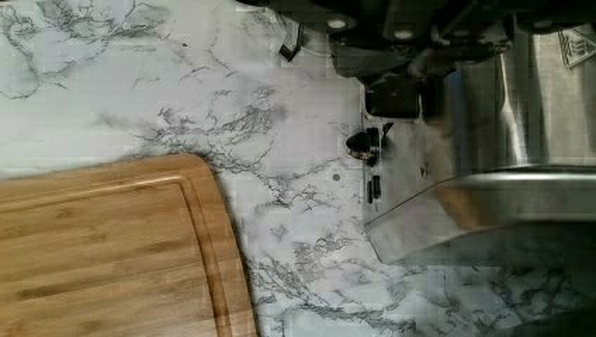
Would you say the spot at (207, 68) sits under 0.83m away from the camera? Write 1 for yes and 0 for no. 1
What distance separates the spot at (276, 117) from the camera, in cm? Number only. 36.6
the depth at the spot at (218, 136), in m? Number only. 0.356
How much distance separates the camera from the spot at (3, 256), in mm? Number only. 296
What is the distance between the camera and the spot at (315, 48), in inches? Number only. 15.2
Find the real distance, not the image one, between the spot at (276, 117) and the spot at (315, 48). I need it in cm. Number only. 7.4
